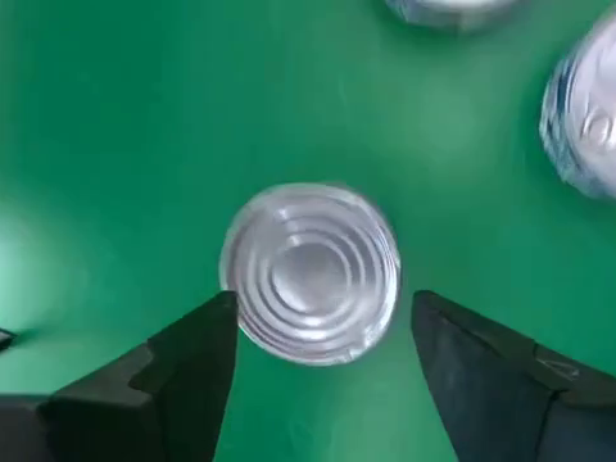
Input: Estimate the distance between the camera and the plain ridged-top tin located at [311, 272]. Answer in millimetres.
Output: 189 mm
Input: camera to the point at [421, 139] distance pls
Answer in millimetres.
Output: 203 mm
Input: Tell me the distance from the viewpoint to the point at [222, 257]. Answer in millimetres.
Output: 226 mm
Input: Can you estimate how far the plain ridged-top tin located at [311, 272] is from the point at [381, 316] (millimetres)?
Output: 38 mm
